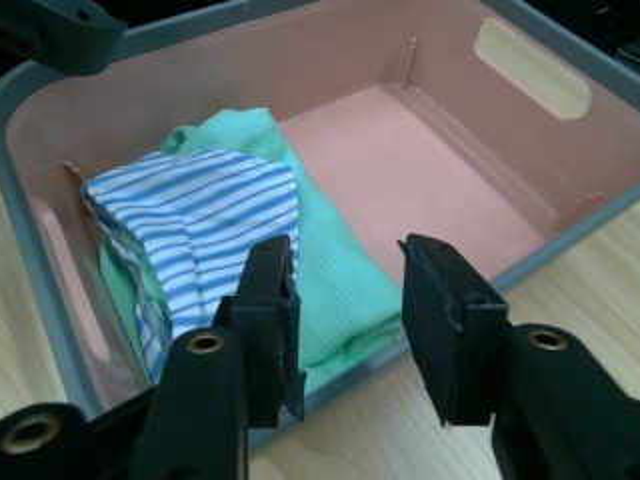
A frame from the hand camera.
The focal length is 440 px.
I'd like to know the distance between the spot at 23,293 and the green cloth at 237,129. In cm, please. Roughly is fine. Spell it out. fifteen centimetres
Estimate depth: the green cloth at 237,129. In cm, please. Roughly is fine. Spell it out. twenty-four centimetres
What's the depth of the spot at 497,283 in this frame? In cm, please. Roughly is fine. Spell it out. fourteen centimetres
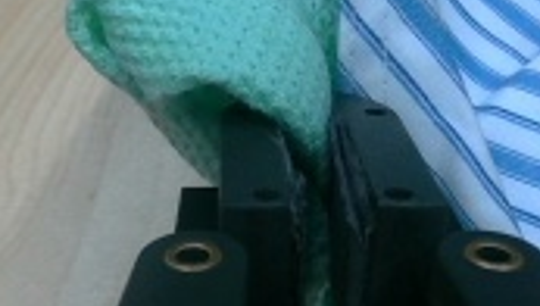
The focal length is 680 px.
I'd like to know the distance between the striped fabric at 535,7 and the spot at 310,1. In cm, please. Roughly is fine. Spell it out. five centimetres
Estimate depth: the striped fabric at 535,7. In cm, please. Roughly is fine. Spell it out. thirteen centimetres
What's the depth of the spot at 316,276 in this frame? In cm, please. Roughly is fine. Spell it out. ten centimetres
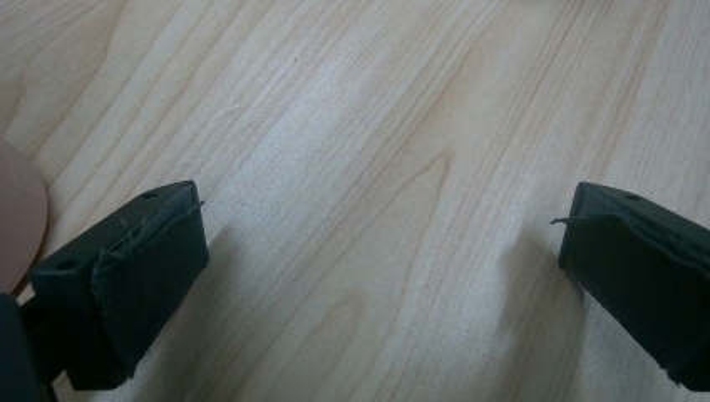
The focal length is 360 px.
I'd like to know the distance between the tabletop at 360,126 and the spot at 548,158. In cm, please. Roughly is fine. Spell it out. six centimetres
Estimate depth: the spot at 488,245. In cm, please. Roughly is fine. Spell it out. ten centimetres
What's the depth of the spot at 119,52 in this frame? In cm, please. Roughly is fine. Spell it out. twelve centimetres
